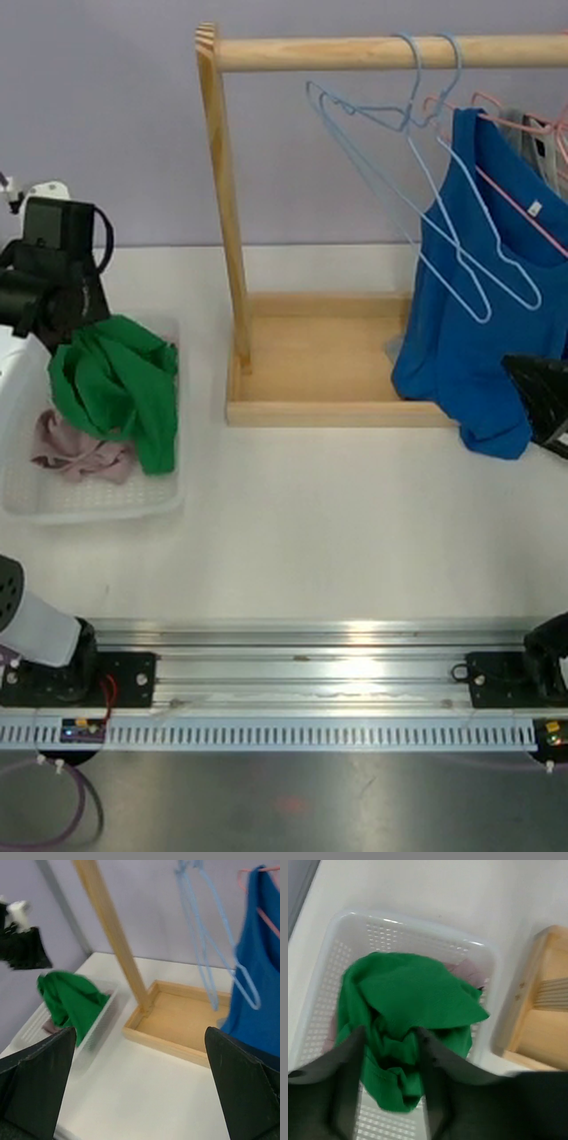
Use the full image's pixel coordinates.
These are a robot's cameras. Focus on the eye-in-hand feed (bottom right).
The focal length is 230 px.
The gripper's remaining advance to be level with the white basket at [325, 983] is 16.7 cm.
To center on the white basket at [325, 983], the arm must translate left.
